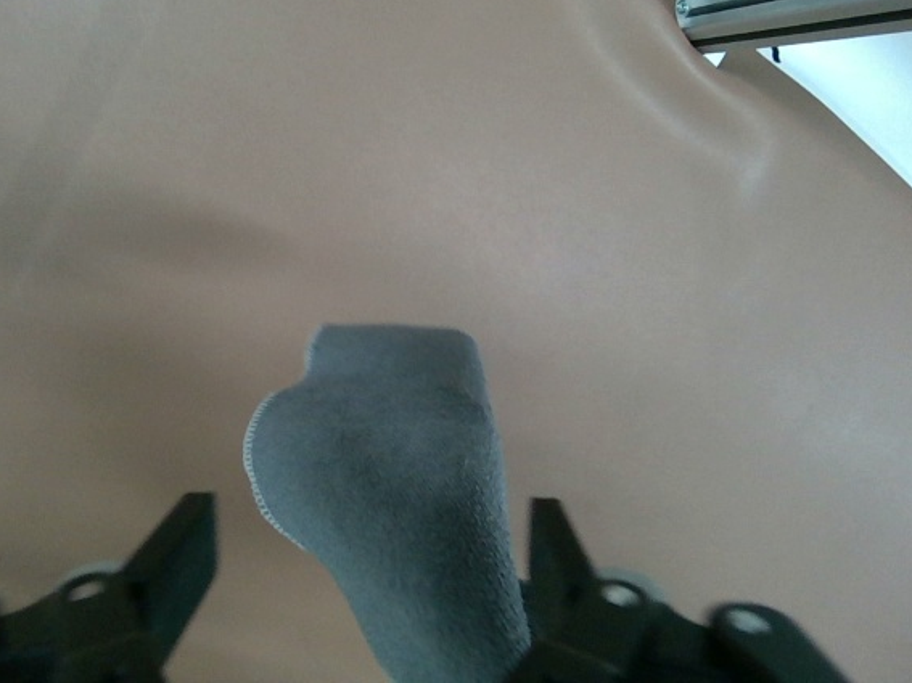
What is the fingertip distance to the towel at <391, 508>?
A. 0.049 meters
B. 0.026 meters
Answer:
B. 0.026 meters
